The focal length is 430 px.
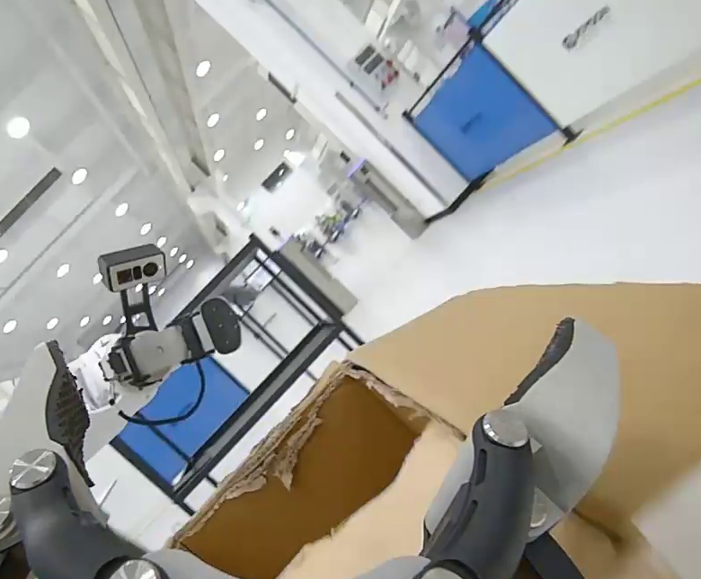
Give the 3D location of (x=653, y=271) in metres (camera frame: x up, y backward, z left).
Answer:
(0.058, -1.563, -1.043)

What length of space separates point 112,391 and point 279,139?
5.861m

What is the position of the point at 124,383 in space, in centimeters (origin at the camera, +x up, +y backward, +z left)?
(-11.4, -49.0, 27.5)

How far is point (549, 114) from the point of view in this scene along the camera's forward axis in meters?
3.434

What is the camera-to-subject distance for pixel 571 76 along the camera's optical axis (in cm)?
311.1

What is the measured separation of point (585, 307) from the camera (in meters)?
0.212

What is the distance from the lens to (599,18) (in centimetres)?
267.3

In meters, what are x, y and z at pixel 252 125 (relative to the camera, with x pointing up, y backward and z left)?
(2.214, -5.818, 1.400)

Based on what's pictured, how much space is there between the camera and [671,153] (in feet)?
7.038

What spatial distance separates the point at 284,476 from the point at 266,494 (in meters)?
0.022

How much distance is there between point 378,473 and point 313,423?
8.0 cm

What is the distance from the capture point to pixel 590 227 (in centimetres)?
217.1

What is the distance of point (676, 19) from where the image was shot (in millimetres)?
2394

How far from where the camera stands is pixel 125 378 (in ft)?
1.580

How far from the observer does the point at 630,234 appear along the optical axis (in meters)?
1.871

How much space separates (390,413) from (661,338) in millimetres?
265
